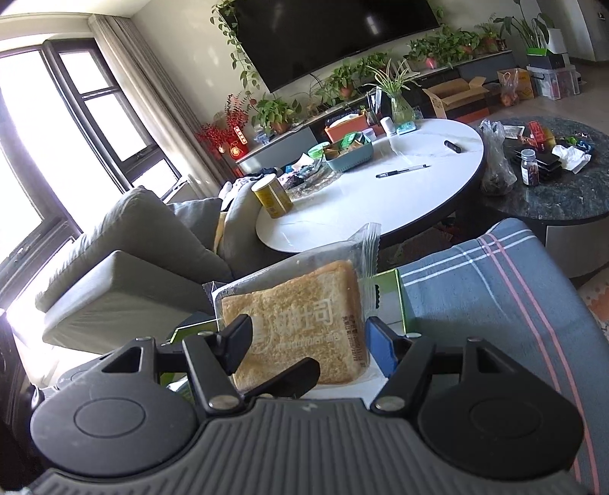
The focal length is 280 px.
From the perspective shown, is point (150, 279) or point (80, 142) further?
point (80, 142)

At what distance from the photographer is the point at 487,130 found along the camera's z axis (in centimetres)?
69.0

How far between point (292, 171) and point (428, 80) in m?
1.637

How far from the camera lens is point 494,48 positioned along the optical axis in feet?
4.961

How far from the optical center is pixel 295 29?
1.718 meters

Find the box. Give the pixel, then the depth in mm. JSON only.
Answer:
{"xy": [387, 301], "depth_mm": 241}

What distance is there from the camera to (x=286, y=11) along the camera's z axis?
161.6 cm

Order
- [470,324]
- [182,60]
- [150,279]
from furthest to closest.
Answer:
[182,60], [150,279], [470,324]

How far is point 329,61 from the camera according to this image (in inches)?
74.69

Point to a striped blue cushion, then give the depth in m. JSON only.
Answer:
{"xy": [495, 304], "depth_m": 0.214}

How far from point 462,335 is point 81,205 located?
1773mm

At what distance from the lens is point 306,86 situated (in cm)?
204.8

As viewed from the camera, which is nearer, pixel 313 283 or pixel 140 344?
pixel 140 344

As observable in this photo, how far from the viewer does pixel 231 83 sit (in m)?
2.033

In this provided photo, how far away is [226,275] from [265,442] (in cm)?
68.9

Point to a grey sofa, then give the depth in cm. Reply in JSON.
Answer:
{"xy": [126, 244], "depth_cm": 47.4}

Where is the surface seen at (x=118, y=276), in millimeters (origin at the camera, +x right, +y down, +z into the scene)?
(-330, 40, 411)

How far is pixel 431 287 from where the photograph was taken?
27.1 cm

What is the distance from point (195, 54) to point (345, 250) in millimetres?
2625

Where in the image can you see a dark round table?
(564, 190)

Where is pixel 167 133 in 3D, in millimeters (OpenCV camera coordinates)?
(-1112, -950, 1893)
